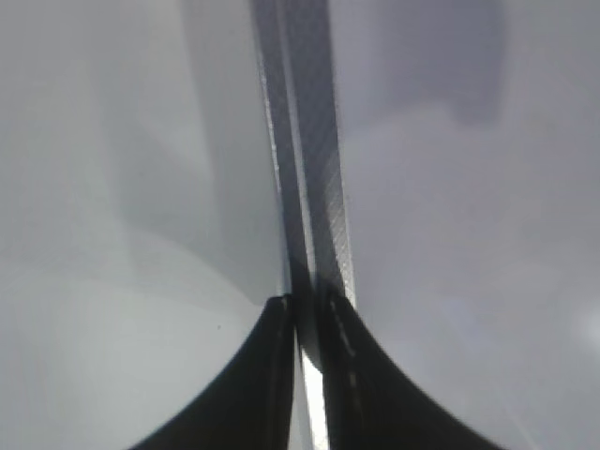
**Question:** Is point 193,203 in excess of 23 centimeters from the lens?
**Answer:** No

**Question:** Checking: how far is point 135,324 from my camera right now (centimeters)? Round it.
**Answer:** The camera is 14 centimeters from point 135,324.

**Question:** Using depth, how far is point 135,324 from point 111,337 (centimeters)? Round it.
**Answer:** I'd say 1 centimeter.

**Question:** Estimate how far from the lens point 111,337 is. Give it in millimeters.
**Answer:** Point 111,337 sits about 144 millimeters away.

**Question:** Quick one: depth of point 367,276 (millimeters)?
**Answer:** The camera is 143 millimeters from point 367,276.

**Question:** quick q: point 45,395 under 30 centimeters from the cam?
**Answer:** Yes

